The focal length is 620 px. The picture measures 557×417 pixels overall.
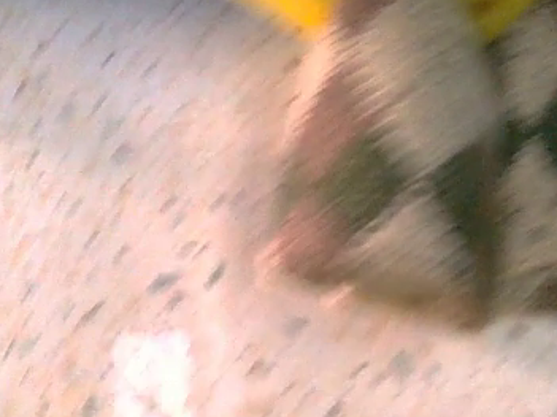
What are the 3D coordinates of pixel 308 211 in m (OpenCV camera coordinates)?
(0.004, 0.001, 0.085)

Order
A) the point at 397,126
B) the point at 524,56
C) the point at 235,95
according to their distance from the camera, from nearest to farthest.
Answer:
the point at 397,126 → the point at 524,56 → the point at 235,95

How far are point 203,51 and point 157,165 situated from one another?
29 millimetres

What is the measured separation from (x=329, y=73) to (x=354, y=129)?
11mm

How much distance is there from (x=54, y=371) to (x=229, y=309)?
1.42 inches

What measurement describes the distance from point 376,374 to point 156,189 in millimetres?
58

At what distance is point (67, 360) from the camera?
11.7 cm

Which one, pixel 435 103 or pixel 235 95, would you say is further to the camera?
pixel 235 95

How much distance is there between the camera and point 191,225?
0.124m

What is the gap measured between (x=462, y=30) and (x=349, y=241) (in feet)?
0.119

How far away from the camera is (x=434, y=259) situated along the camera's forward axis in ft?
0.262

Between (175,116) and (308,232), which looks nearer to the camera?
(308,232)

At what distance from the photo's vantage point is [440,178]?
80 millimetres

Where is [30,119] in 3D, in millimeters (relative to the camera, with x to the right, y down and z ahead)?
(-56, -20, 144)

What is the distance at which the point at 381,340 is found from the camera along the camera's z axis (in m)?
0.106

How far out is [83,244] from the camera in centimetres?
12.7

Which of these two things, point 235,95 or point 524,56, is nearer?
point 524,56

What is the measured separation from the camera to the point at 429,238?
0.260ft

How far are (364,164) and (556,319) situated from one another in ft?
0.152

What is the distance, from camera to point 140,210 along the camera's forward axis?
0.128 meters

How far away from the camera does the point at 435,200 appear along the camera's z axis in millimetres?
80

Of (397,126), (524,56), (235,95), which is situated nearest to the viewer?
(397,126)

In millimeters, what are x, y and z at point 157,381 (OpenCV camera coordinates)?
(-22, 32, 112)
